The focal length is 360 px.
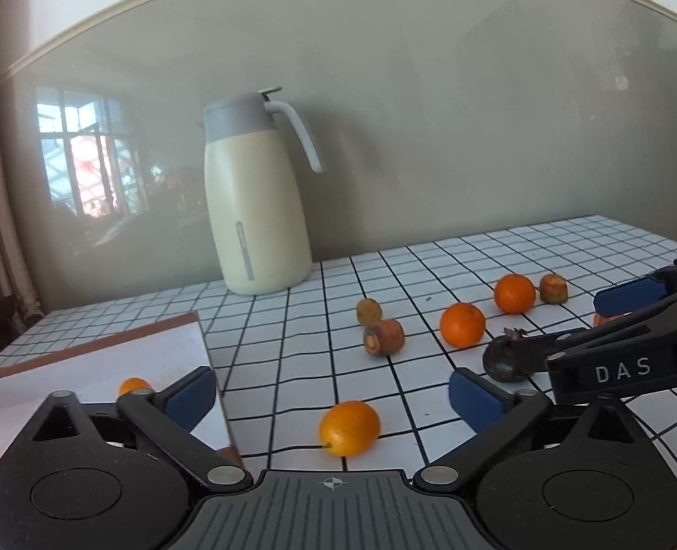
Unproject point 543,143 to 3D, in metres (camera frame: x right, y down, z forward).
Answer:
(0.404, -0.261, 0.603)

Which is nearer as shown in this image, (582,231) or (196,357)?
(196,357)

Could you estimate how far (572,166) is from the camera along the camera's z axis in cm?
61.8

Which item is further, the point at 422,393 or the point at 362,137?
the point at 362,137

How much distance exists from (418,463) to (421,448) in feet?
0.043

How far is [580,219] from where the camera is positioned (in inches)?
23.71

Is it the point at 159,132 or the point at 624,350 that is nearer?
the point at 624,350

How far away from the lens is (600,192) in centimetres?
63.8

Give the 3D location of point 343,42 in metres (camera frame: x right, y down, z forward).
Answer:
(0.010, -0.399, 0.534)

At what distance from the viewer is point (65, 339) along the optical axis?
0.450 meters

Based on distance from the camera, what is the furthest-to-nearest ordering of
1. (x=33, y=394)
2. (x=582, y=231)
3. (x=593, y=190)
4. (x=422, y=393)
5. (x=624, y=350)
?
1. (x=593, y=190)
2. (x=582, y=231)
3. (x=33, y=394)
4. (x=422, y=393)
5. (x=624, y=350)

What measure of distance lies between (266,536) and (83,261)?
76.5 cm

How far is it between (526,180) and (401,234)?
10.84 inches

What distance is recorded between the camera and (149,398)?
0.297 ft

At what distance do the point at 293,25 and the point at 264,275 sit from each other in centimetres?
43.3

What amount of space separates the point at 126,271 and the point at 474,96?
2.403ft

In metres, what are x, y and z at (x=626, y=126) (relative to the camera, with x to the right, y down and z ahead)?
(0.670, -0.349, 0.596)

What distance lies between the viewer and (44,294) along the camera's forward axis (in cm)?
62.2

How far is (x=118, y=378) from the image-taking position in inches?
12.44

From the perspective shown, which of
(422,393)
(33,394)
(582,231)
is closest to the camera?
(422,393)

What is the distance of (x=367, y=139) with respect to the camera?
58.8 cm

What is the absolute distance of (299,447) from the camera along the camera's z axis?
22.1cm

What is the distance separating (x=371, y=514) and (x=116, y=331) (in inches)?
20.44
